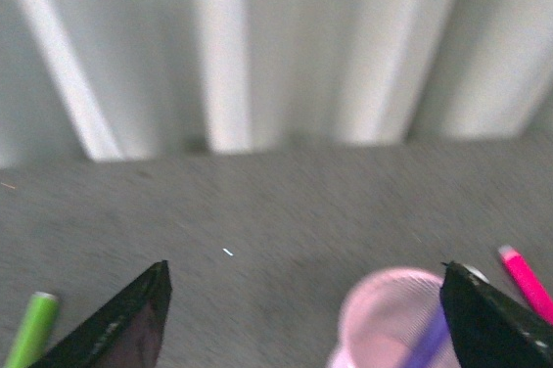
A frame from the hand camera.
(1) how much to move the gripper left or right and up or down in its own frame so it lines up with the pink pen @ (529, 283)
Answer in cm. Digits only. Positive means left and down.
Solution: [-24.6, 19.3]
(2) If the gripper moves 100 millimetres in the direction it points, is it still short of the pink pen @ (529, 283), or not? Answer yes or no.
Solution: Yes.
